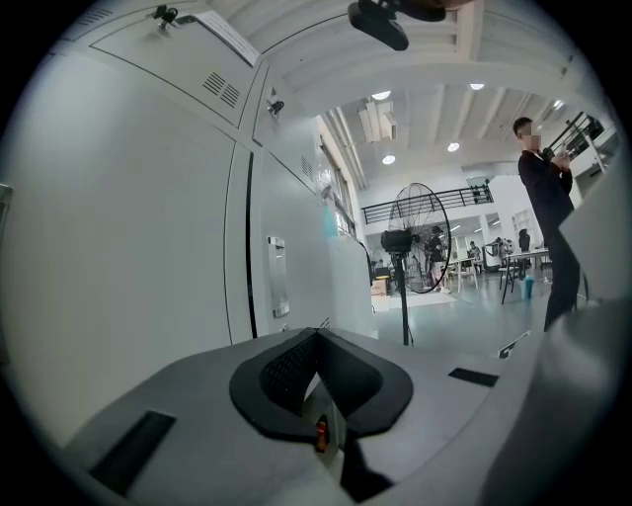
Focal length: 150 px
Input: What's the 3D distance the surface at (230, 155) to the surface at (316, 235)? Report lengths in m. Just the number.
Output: 0.259
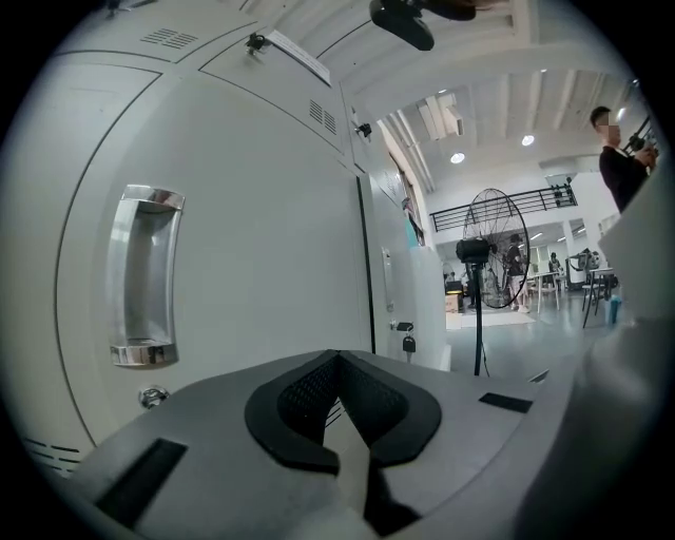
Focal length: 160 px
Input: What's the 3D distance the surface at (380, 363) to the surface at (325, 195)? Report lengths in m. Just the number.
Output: 0.198
